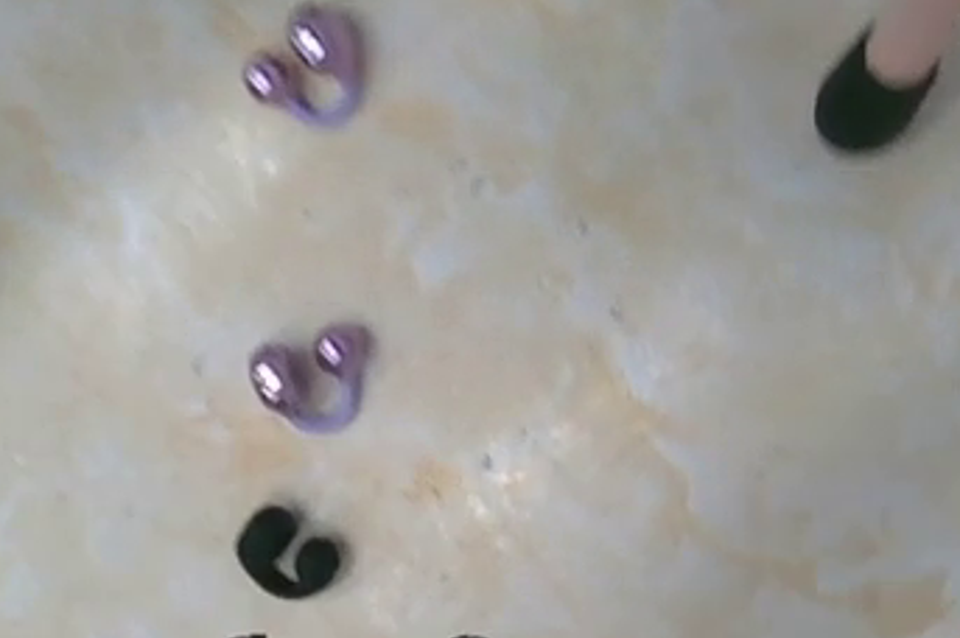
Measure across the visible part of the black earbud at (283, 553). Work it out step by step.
True size ≈ 2.7 cm
Edges: (244, 527), (330, 584)
Size in the image = √((330 - 244)² + (584 - 527)²) = 103 px
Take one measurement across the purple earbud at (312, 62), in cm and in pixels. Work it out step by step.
True size ≈ 2.6 cm
Edges: (290, 111), (336, 12)
Size in the image = √((336 - 290)² + (111 - 12)²) = 109 px
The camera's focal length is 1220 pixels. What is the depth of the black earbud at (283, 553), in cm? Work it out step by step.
Distance = focal length · true size / size in the image = 1220 · 2.7 / 103 = 32.0 cm
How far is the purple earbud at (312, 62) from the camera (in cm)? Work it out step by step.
Distance = focal length · true size / size in the image = 1220 · 2.6 / 109 = 29.1 cm
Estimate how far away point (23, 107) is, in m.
0.34
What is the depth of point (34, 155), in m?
0.34
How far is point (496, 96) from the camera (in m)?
0.29
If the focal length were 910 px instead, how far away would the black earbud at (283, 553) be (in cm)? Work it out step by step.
Distance = focal length · true size / size in the image = 910 · 2.7 / 103 = 23.9 cm
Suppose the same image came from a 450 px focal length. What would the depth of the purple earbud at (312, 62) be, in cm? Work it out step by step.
Distance = focal length · true size / size in the image = 450 · 2.6 / 109 = 10.7 cm
